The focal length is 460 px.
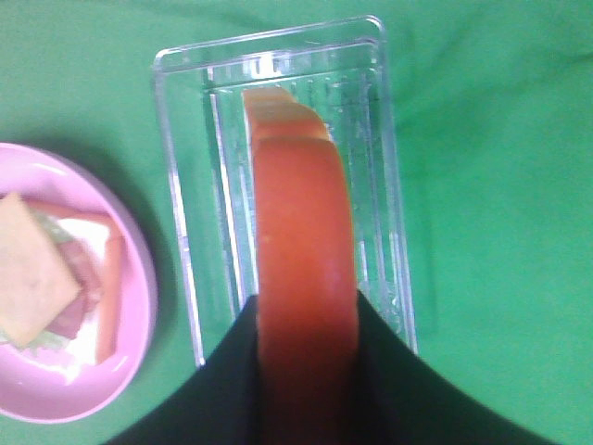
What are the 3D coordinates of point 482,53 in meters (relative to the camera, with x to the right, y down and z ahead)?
(0.108, -0.089, 0.273)

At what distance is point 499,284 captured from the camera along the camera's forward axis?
0.945ft

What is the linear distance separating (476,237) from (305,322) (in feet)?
0.773

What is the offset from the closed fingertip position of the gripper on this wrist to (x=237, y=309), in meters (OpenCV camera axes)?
(-0.042, 0.042, 0.208)

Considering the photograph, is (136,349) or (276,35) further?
(136,349)

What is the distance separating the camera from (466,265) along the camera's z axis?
291 millimetres

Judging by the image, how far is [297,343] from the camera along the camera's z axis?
79 mm

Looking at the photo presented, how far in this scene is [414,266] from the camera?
298 mm

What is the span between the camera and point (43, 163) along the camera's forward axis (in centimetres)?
33.3

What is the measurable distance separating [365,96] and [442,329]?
15.7 cm

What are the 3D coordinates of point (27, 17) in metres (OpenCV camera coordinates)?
(-0.194, -0.135, 0.335)

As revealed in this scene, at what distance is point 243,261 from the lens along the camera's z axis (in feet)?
1.058

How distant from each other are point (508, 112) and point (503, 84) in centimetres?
1.6

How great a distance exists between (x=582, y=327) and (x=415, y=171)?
135 mm

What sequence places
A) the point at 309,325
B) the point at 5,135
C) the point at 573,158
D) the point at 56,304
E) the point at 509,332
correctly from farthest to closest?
the point at 5,135 → the point at 56,304 → the point at 509,332 → the point at 573,158 → the point at 309,325

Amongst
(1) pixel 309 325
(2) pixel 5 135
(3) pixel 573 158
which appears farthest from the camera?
(2) pixel 5 135

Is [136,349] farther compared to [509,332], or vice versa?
[136,349]

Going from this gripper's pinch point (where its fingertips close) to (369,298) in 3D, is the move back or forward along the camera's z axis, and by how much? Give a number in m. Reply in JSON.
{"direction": "forward", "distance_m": 0.185}

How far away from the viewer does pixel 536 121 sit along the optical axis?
27.2 centimetres

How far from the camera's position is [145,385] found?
1.166 ft

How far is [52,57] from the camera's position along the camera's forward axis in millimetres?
336

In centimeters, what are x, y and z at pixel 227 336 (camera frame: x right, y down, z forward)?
(-1.4, 2.7, 9.4)

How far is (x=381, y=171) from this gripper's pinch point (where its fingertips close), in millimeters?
190

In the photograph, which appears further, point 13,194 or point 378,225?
point 13,194

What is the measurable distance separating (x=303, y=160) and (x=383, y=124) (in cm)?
21.6

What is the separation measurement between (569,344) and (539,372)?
0.025 meters

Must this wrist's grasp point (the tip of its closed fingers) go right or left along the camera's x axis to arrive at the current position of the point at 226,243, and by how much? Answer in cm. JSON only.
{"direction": "left", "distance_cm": 4.9}
